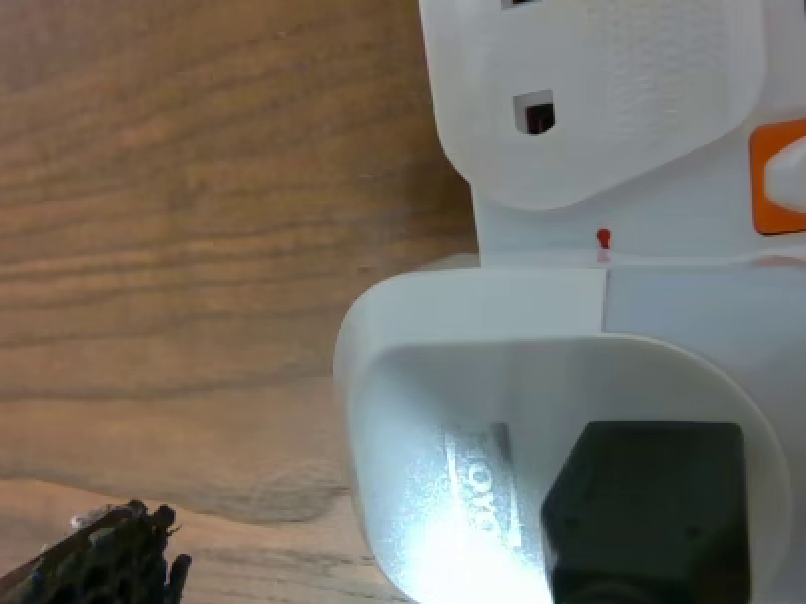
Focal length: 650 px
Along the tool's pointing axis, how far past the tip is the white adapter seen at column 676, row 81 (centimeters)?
Approximately 2.2 cm
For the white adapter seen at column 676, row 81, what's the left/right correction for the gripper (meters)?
Right 0.029 m
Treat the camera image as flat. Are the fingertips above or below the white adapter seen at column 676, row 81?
Below
